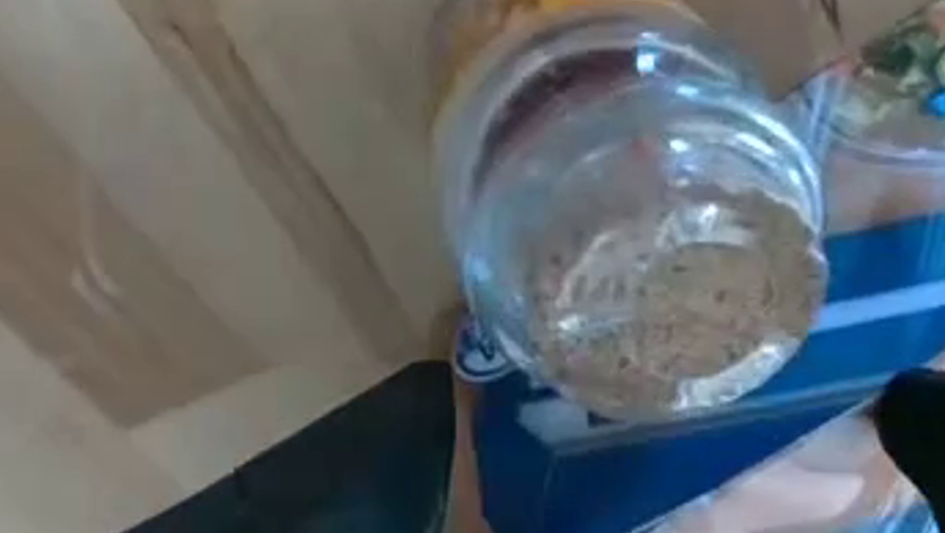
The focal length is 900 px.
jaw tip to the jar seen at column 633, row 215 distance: 36 mm
